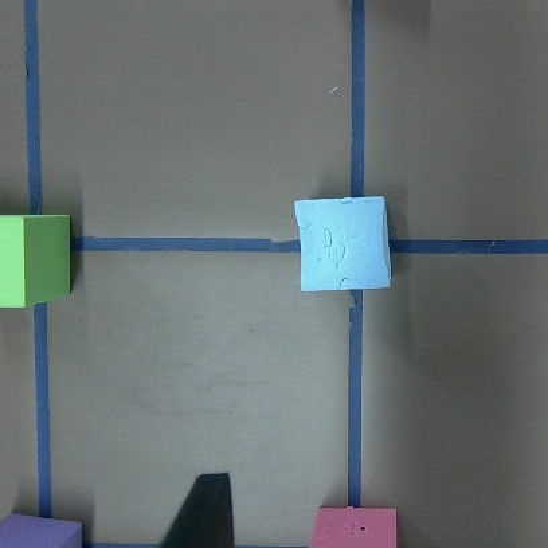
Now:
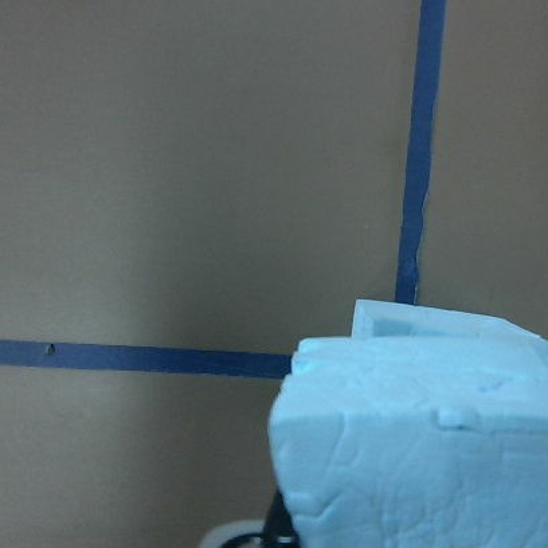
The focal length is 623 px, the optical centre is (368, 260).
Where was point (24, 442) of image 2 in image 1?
[480, 295]
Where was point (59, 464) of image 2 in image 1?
[498, 306]
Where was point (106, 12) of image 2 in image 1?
[517, 61]
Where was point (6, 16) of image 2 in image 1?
[464, 68]
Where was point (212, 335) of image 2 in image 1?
out of view
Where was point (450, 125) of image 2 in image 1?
out of view
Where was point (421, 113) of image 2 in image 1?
out of view
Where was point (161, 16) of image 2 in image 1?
[546, 61]
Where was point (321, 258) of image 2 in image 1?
out of view
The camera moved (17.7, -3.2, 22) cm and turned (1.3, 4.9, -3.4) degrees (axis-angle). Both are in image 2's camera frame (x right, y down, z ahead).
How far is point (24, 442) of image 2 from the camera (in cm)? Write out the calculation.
Match in image 1: (480, 295)
Lens distortion: small
Without the rotation = (480, 295) rotated by (-1.3, -4.9, 3.4) degrees = (423, 314)
Shift in x = 423 − 24 = 399 px
Pixels from centre = 423 − 368 = 55 px
Depth = (focal length × move right − pixels from centre × move ahead) / shift = (623 × 17.7 − 55 × 22) / 399 = (11027.1 − 1210) / 399 = 9817.1 / 399 = 24.6 cm
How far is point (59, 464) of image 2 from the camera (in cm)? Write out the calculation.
Match in image 1: (498, 306)
Lens distortion: small
Without the rotation = (498, 306) rotated by (-1.3, -4.9, 3.4) degrees = (440, 325)
Shift in x = 440 − 59 = 381 px
Pixels from centre = 440 − 368 = 72 px
Depth = (focal length × move right − pixels from centre × move ahead) / shift = (623 × 17.7 − 72 × 22) / 381 = (11027.1 − 1584) / 381 = 9443.1 / 381 = 24.8 cm
